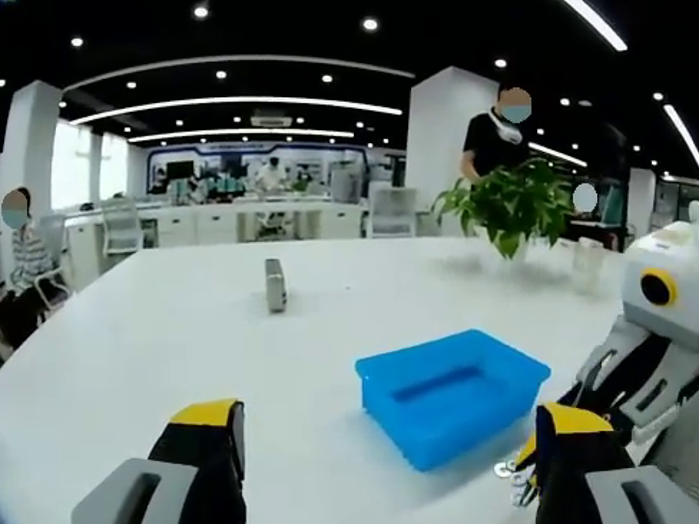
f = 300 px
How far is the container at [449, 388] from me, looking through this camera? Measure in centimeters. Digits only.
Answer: 30.2
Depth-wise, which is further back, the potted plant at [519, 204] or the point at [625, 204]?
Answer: point at [625, 204]
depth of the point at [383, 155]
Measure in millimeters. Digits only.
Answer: 5072
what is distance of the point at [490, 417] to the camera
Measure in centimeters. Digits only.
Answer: 21.2
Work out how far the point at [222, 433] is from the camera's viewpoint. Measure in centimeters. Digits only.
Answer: 8.0
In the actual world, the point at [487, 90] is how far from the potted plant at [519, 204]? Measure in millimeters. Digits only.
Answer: 2895
